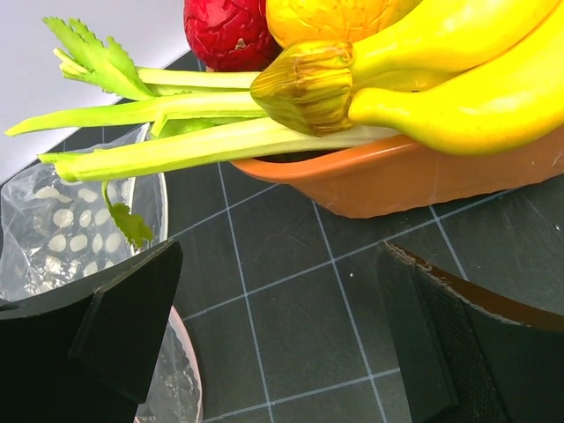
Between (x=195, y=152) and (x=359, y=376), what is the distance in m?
0.239

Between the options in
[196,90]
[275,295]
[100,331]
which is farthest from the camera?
[275,295]

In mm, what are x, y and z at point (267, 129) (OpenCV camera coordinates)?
(-8, -44, 183)

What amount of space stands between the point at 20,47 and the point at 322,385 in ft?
2.015

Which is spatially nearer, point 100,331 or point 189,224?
point 100,331

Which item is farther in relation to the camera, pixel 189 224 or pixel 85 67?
pixel 189 224

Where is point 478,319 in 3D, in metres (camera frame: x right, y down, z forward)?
(0.042, 0.023, 0.073)

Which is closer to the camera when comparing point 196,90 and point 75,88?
point 196,90

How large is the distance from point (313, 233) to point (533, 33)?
0.264 m

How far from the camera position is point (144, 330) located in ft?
0.369

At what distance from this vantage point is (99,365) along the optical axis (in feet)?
0.281

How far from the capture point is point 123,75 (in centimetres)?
19.8

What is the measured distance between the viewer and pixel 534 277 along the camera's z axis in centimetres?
26.6

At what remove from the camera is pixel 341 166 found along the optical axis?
17.9 centimetres

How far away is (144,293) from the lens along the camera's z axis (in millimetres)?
112

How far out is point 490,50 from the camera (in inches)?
4.63

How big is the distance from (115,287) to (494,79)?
138 mm

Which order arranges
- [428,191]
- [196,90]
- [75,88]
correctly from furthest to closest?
[75,88] > [428,191] > [196,90]

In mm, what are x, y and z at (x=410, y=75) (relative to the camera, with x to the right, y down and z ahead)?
(49, -52, 132)

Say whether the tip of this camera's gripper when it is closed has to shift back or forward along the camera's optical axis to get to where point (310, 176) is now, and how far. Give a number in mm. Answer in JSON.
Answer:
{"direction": "forward", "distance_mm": 39}

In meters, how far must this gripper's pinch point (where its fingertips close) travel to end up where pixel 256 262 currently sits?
0.237

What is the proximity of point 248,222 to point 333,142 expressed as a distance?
0.236 m

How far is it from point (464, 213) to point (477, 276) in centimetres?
5.5

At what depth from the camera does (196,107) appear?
0.625ft

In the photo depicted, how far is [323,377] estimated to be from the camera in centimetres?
31.4

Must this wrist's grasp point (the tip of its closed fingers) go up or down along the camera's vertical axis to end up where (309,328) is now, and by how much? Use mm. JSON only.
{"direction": "down", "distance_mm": 95}

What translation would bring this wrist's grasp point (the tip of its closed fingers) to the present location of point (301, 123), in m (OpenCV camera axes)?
(0.011, -0.058, 0.010)
